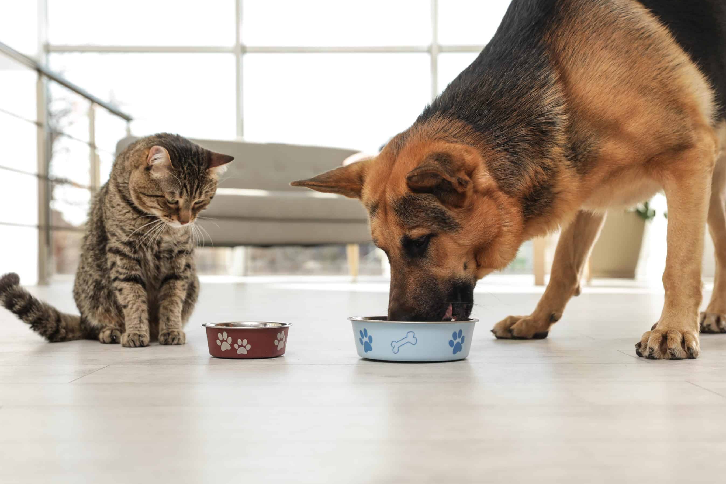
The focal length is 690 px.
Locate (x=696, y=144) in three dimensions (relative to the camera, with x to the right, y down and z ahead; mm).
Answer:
(855, -249, 1764)

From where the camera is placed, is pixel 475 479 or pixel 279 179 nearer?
pixel 475 479

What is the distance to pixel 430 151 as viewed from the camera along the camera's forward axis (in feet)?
5.59

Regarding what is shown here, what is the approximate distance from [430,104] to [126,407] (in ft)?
4.06

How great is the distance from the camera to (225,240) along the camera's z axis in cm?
605

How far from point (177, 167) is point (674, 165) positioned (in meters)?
1.48

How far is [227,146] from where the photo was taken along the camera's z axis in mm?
6499

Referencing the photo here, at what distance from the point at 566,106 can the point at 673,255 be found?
469 mm

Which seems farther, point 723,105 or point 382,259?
point 382,259

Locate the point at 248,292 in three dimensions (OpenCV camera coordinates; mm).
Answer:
(-817, 363, 4898)

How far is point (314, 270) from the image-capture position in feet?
27.9

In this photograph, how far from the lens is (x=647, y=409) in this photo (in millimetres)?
1068

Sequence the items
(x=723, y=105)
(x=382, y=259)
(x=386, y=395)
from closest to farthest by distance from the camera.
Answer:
(x=386, y=395)
(x=723, y=105)
(x=382, y=259)

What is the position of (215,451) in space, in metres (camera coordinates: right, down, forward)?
(-0.18, 0.26, 0.84)

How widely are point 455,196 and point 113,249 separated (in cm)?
111

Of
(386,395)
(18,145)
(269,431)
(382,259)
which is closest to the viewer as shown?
(269,431)

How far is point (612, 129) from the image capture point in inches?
69.7

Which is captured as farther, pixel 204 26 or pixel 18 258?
pixel 204 26

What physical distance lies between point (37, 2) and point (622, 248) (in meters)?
7.47

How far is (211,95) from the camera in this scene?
8756 mm

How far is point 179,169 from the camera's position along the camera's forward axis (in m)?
2.24

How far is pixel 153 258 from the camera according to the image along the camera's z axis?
7.10 ft

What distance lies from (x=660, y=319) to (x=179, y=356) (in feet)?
4.03
